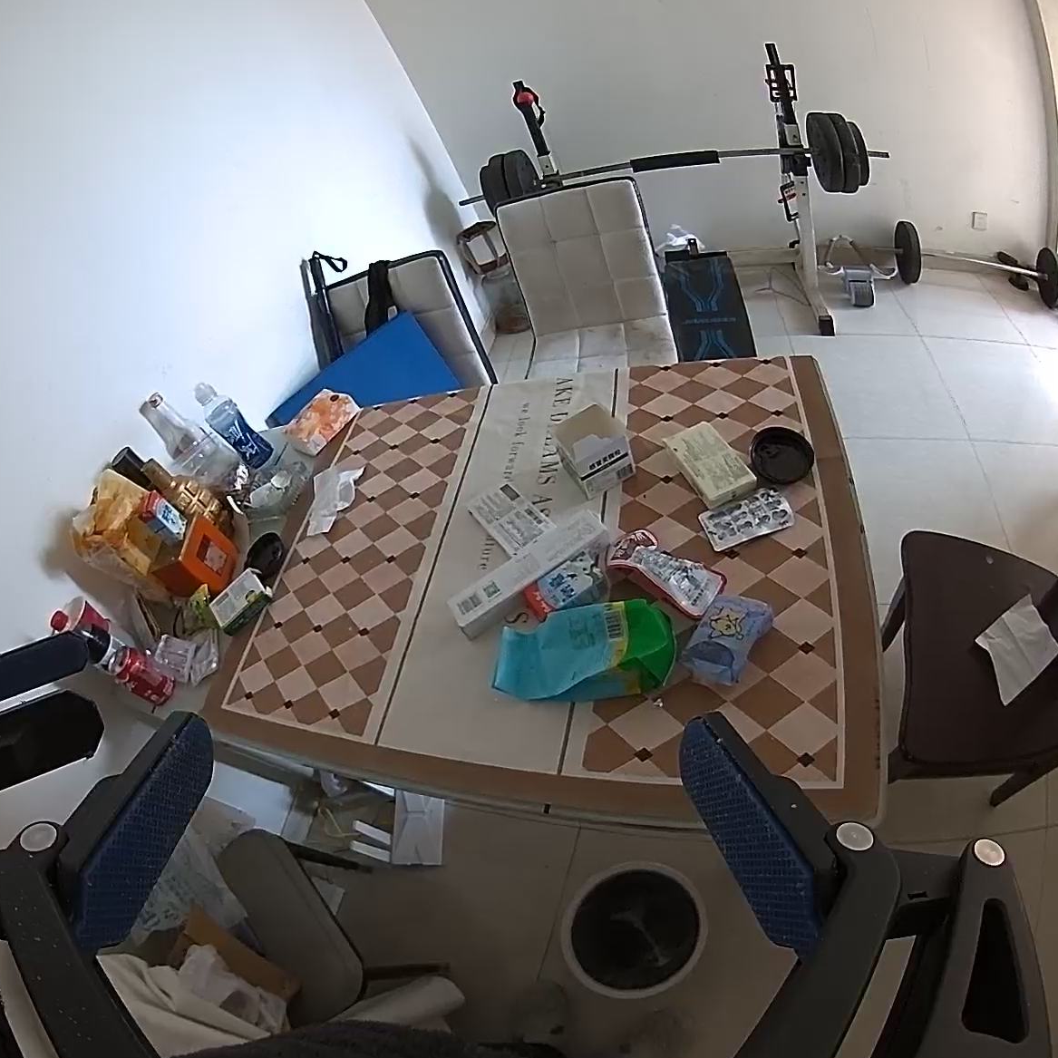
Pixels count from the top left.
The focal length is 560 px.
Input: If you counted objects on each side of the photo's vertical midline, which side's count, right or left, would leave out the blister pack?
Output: left
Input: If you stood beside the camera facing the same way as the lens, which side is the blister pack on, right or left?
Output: right
